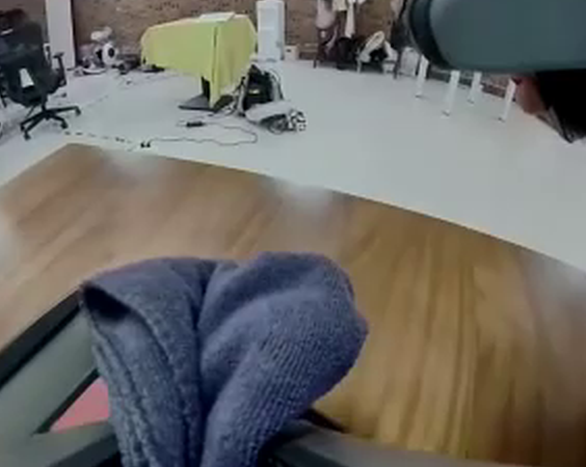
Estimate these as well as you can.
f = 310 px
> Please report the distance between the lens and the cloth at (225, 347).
Somewhere near 9.0 cm.
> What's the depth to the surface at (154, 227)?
The depth is 24.0 cm.
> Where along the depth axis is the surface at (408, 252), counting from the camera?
Maybe 23.7 cm.
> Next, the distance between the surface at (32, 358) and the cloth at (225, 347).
I'd say 9.4 cm.
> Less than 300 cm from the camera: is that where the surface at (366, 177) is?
Yes
